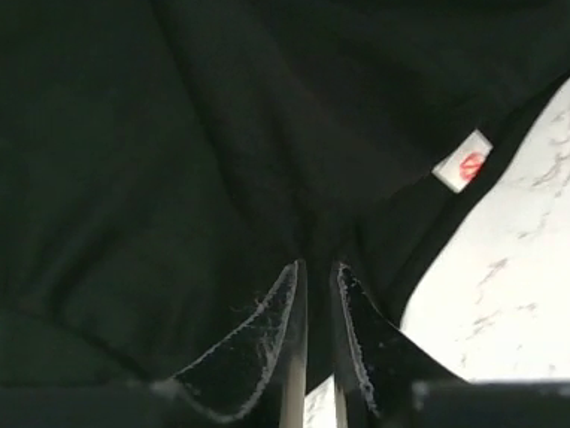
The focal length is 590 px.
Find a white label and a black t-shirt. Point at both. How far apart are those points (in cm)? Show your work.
White label: at (458, 169), depth ≈ 30.7 cm
Black t-shirt: at (157, 72), depth ≈ 29.4 cm
Difference in the image plane ≈ 16.2 cm
Depth difference = 30.7 - 29.4 = 1.3 cm
Straight-line distance = √(difference in the image plane² + depth difference²) = √(16.2² + 1.3²) = 16.3 cm
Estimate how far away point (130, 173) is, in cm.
30.2
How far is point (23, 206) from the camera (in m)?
0.302
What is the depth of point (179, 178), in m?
0.304
